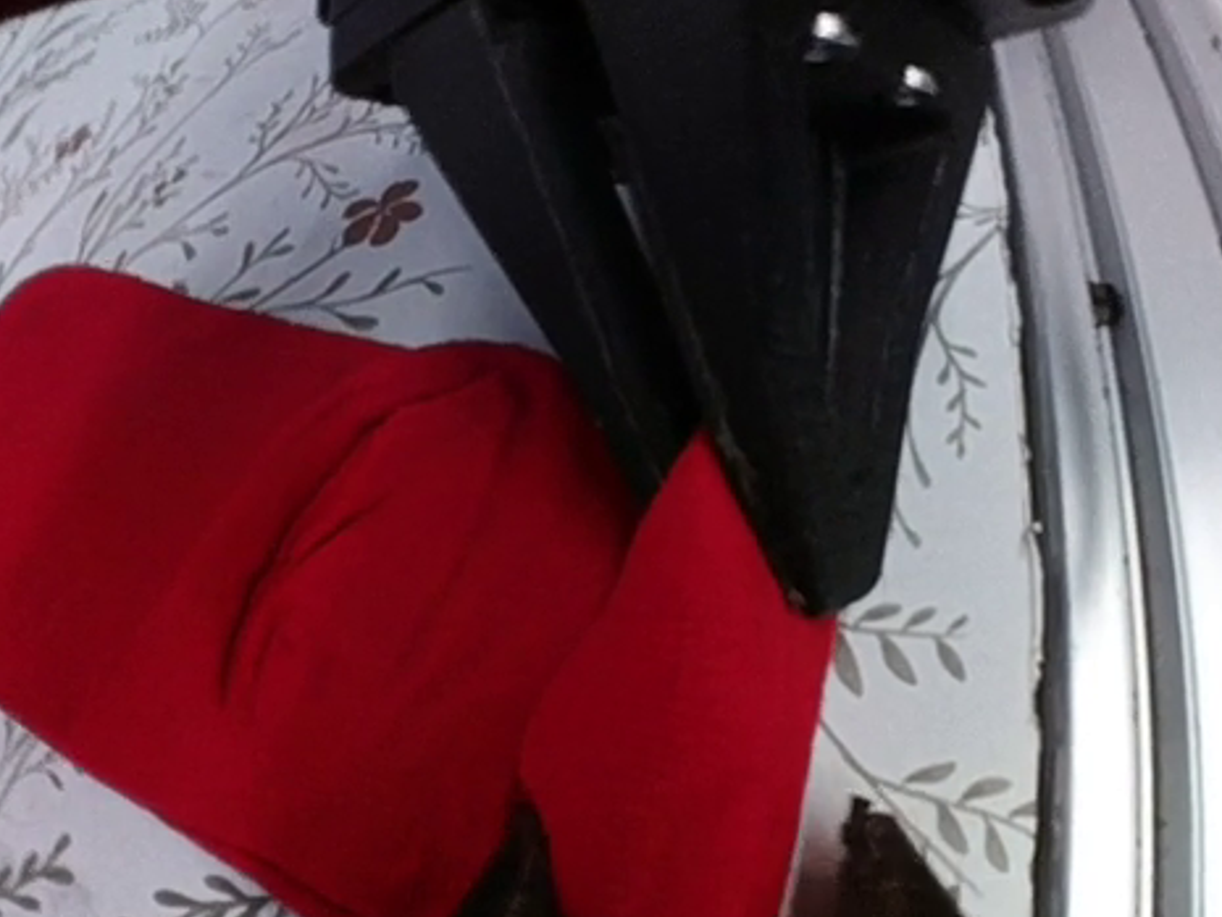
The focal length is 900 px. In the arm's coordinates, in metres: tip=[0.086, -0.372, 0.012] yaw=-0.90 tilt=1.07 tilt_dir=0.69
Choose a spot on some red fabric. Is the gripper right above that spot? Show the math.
Red fabric: at (332, 592)
Spot straight below the gripper: (709, 851)
Offset right in the image ~ -0.051 m
Offset up in the image ~ 0.032 m
Image right, in the arm's axes = (cos(yaw), sin(yaw)) = (cos(-0.90), sin(-0.90)) = (0.622, -0.783)
Image up, in the arm's axes = (-sin(yaw), cos(yaw)) = (0.783, 0.622)
Move = offset right * image right + offset up * image up = -0.051 * (0.622, -0.783) + 0.032 * (0.783, 0.622) = (-0.007, 0.060) m
Goal = tip + move = (0.086, -0.372) + (-0.007, 0.060) = (0.079, -0.312) m
Length of the move = sqrt((-0.007)**2 + 0.060**2) = 0.060 m
Lined up (within 0.02 m)? 0.060 >= 0.02, so no
